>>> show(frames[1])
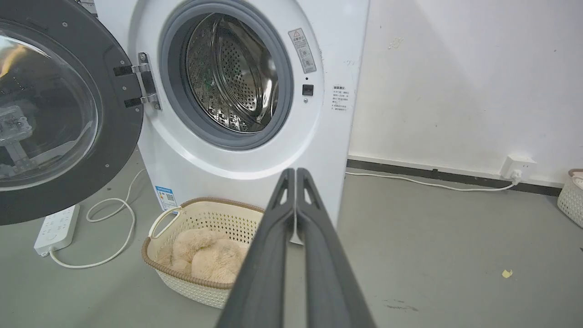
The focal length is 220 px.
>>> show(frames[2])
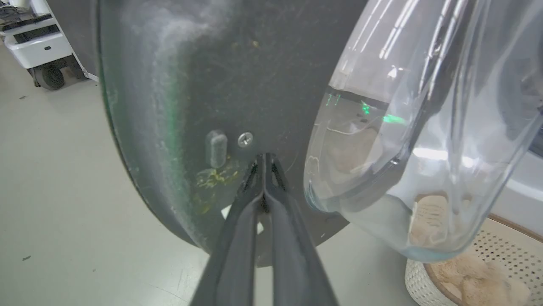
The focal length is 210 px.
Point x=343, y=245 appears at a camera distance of 560 mm.
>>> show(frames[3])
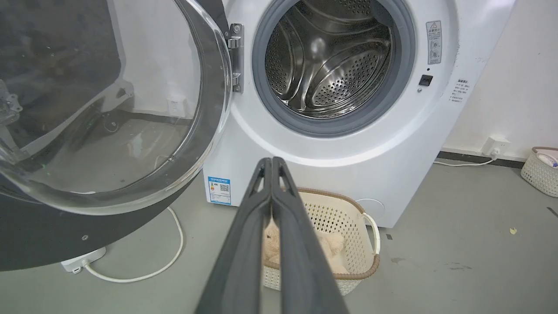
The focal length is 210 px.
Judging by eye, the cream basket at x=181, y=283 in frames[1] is 490 mm from the camera.
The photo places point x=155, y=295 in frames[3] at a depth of 486 mm.
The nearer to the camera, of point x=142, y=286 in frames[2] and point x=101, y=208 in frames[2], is point x=142, y=286 in frames[2].
